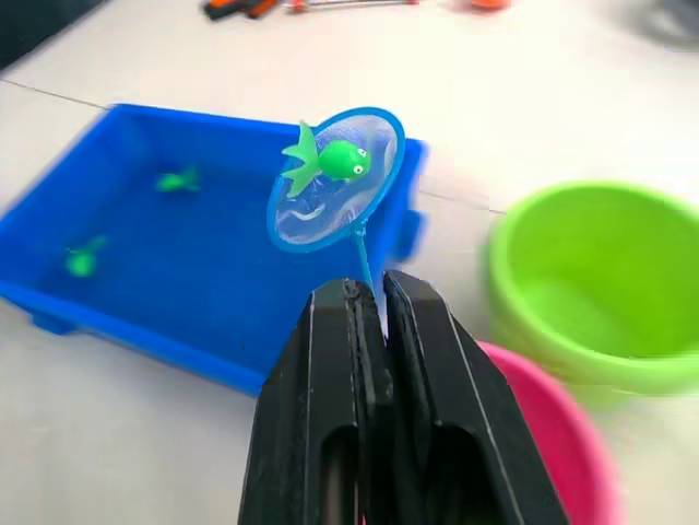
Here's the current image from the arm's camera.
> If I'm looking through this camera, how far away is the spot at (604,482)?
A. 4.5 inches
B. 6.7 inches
B
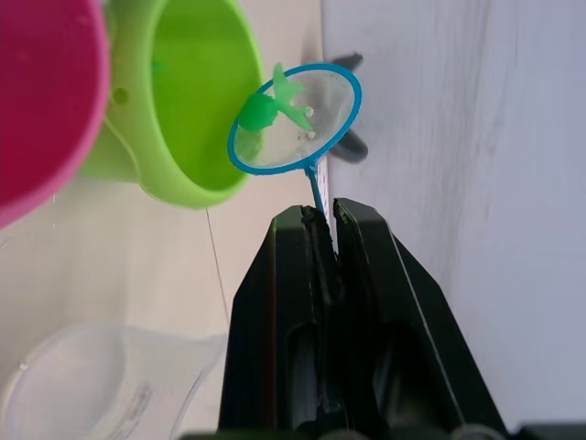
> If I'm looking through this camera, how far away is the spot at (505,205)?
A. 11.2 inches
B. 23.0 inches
B
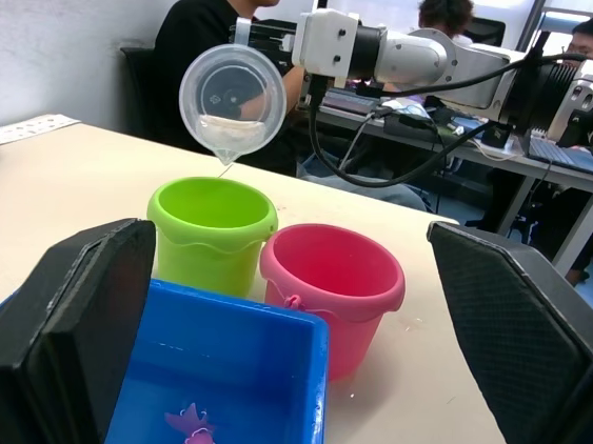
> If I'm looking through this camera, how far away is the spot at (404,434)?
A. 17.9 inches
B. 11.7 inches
B
